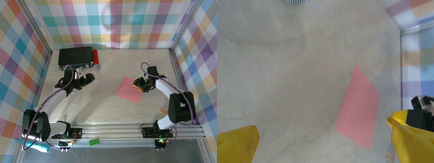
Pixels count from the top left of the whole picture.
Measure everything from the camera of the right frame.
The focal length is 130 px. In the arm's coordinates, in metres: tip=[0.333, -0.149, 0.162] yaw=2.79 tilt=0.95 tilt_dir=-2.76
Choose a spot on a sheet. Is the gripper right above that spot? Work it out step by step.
Sheet: pixel (357, 108)
Where the gripper would land: (252, 115)
Error right in the image ≈ 0.286 m
Error up in the image ≈ -0.007 m (measured in the arm's xy plane; from this camera angle, the point appears above the landing spot)
Image right, in the arm's axes = (cos(yaw), sin(yaw)) = (cos(2.79), sin(2.79)) = (-0.939, 0.344)
Image up, in the arm's axes = (-sin(yaw), cos(yaw)) = (-0.344, -0.939)
Move = error right × image right + error up × image up = 0.286 × (-0.939, 0.344) + (-0.007) × (-0.344, -0.939) = (-0.266, 0.105) m
New position = tip + move = (0.333, -0.149) + (-0.266, 0.105) = (0.067, -0.044) m
Length of the move = √((-0.266)² + 0.105²) = 0.286 m
Lined up (within 0.02 m)? 0.286 ≥ 0.02, so no
